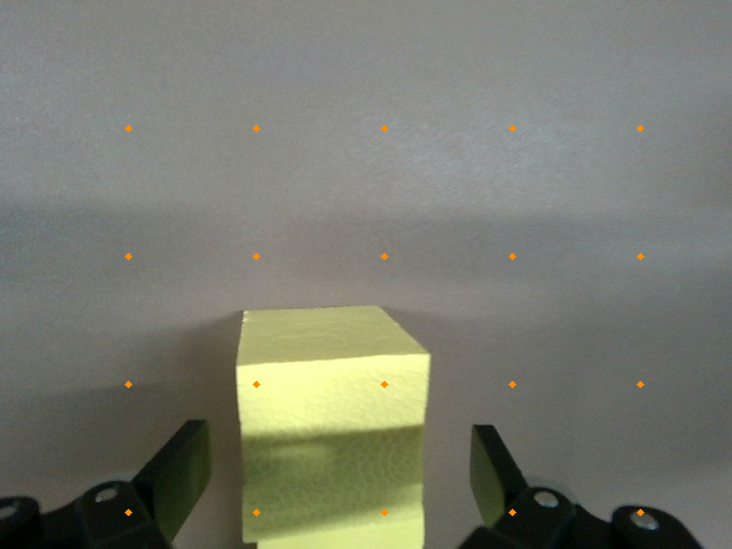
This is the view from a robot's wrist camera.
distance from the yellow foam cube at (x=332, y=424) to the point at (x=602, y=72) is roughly 7.7 inches
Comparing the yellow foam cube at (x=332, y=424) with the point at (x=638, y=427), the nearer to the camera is the yellow foam cube at (x=332, y=424).
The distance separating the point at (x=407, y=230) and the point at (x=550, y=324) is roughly 3.6 inches.
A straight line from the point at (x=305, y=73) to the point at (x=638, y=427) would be 10.0 inches long.
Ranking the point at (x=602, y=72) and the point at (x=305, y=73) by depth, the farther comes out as the point at (x=602, y=72).
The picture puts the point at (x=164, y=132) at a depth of 6.6 inches.
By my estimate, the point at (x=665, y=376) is 9.8 inches from the camera.
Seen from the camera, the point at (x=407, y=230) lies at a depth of 7.8 inches.
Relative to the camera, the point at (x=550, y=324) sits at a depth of 8.8 inches.
